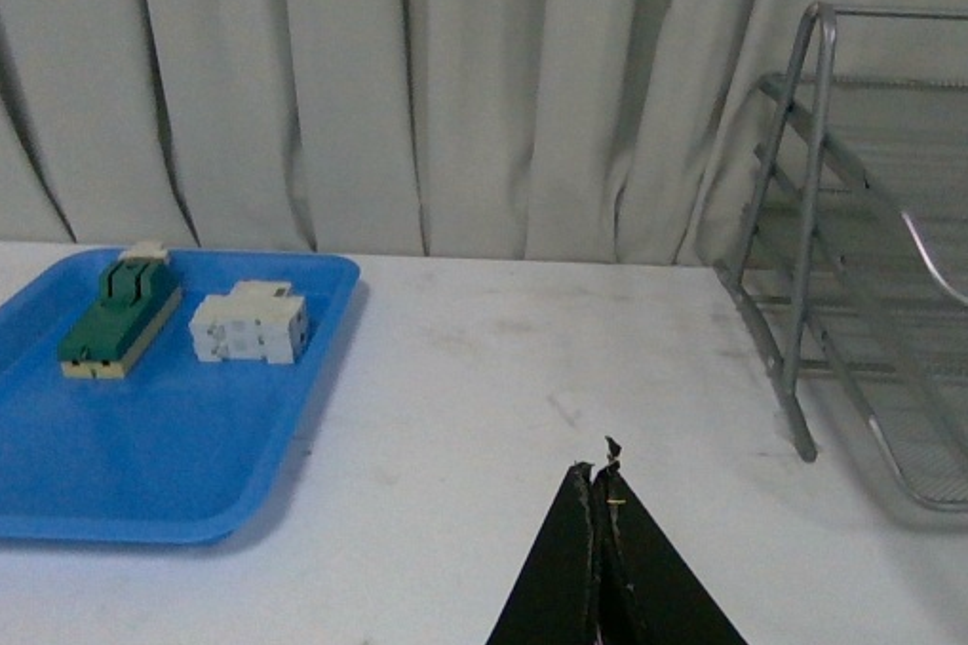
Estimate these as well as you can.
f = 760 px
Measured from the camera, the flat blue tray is 0.49 m away.
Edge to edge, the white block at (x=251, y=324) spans 0.08 m.
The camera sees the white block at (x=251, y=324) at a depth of 0.56 m.
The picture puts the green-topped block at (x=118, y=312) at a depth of 0.57 m.
